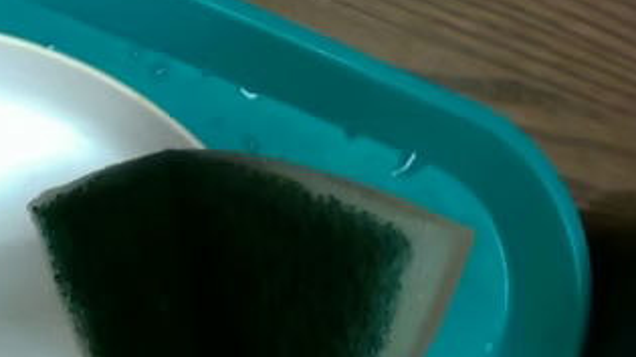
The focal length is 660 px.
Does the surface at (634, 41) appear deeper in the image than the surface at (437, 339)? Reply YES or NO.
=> YES.
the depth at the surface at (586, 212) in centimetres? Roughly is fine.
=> 20
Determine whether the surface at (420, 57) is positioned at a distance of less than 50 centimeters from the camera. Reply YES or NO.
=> YES.
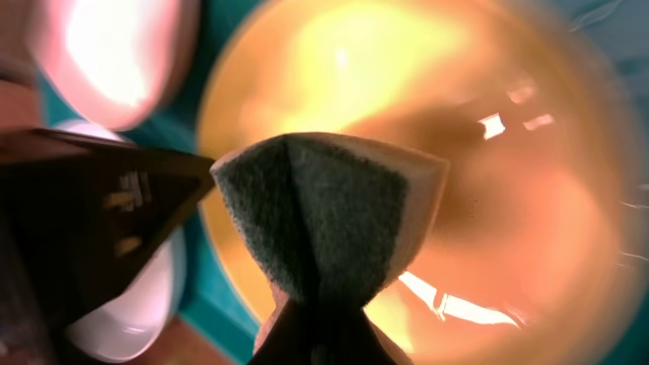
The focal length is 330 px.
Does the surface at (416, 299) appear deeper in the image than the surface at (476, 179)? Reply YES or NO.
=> YES.
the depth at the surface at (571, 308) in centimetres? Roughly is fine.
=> 13
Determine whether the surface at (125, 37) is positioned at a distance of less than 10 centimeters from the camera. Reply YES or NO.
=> NO.
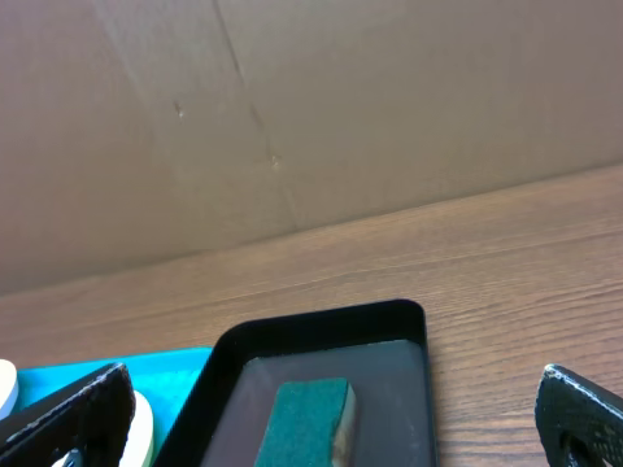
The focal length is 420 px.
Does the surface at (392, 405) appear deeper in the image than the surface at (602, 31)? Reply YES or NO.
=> NO.
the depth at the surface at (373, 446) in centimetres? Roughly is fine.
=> 28
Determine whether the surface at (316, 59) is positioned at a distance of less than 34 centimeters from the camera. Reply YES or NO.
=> NO.
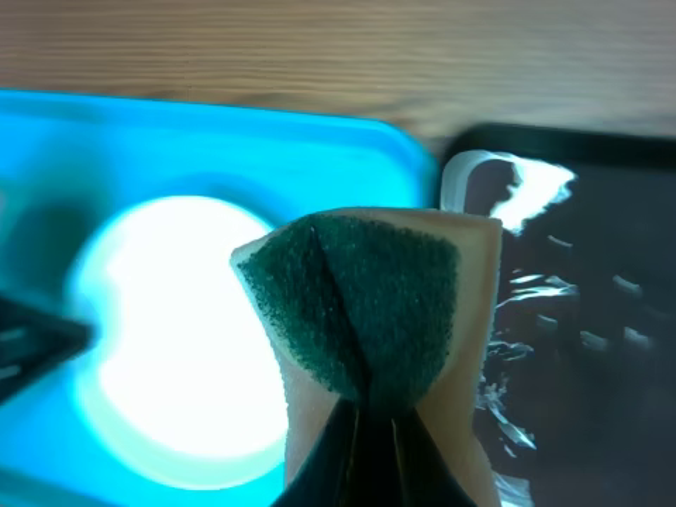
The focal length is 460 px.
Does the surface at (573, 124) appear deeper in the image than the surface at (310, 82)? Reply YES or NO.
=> NO.
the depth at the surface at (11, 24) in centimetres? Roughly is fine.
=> 36
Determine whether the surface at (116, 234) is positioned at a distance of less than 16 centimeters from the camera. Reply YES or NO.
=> NO.
